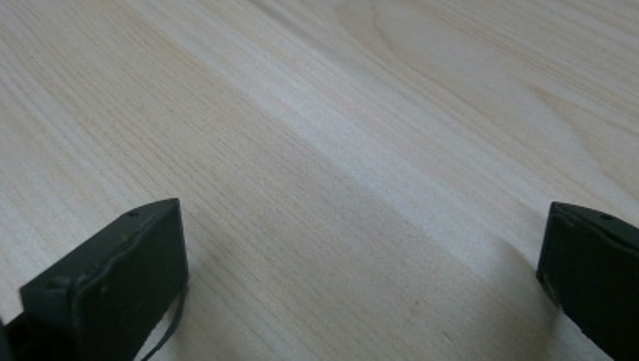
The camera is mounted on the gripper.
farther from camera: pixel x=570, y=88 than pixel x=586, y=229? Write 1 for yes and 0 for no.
1
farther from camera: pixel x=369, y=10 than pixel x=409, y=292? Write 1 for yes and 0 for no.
1
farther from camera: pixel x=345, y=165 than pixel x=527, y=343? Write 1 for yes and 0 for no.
1
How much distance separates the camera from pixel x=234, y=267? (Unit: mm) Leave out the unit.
98
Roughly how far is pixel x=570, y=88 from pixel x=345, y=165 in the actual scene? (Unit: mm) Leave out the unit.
86
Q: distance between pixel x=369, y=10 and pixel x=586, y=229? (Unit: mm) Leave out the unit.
114
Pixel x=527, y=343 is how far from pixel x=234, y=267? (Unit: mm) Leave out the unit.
77
